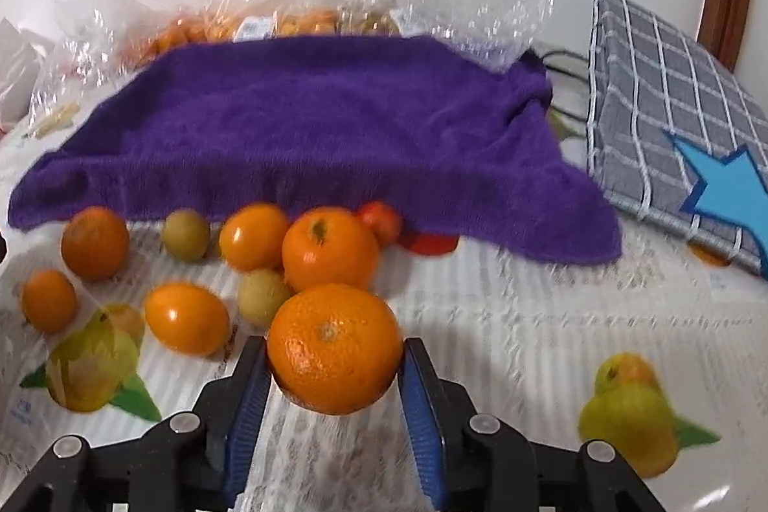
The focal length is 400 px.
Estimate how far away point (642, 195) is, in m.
0.185
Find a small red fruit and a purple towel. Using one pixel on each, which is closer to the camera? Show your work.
Small red fruit: pixel (378, 217), depth ≈ 19.1 cm
Purple towel: pixel (299, 123), depth ≈ 28.1 cm
Compare the depths: 19.1 < 28.1
Answer: small red fruit
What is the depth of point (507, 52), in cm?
27.0
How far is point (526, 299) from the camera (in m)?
0.172
